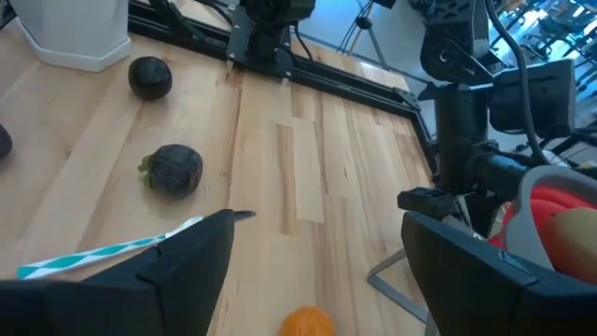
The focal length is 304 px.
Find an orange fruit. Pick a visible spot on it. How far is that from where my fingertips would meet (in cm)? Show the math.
Where the fingertips would meet: pixel (325, 221), depth ≈ 10.9 cm
Orange fruit: pixel (308, 321), depth ≈ 28.6 cm
Ahead = object depth - fingertip depth = 28.6 - 10.9 = 17.7 cm
Right of the fingertips ≈ 0.1 cm
Down from the fingertips ≈ 12.5 cm
Distance = √(ahead² + right² + down²) = √(17.7² + 0.1² + 12.5²) = 21.7 cm
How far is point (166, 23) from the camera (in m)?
0.52
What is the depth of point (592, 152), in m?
3.12
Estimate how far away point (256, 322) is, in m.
0.31
